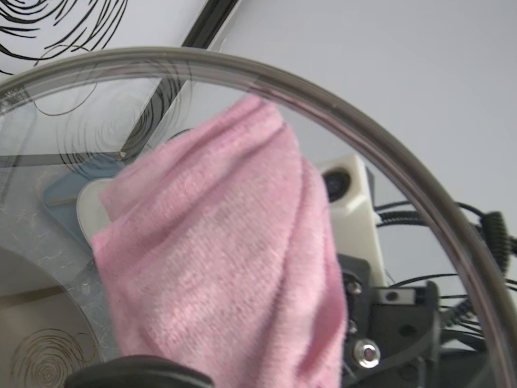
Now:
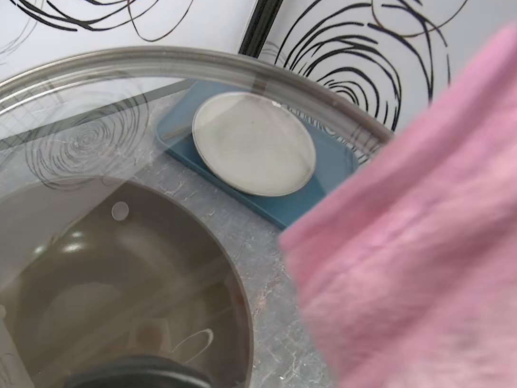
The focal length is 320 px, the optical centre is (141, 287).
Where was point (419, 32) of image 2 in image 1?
hidden
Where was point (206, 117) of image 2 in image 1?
[91, 196]
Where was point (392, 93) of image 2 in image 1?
hidden
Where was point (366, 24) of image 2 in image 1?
hidden
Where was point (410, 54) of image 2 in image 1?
hidden
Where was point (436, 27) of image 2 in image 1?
hidden
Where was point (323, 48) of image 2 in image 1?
hidden
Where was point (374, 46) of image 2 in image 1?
hidden
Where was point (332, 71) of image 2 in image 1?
hidden
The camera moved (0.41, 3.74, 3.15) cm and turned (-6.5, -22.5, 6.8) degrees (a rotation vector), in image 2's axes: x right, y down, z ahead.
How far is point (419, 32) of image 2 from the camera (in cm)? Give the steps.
In image 1: hidden, so can't triangulate
Depth by eye ~ 42.5 cm
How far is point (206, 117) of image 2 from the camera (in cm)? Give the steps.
In image 1: (91, 196)
Lens distortion: small, but non-square pixels can throw off triangulation
Depth by eye ~ 51.8 cm
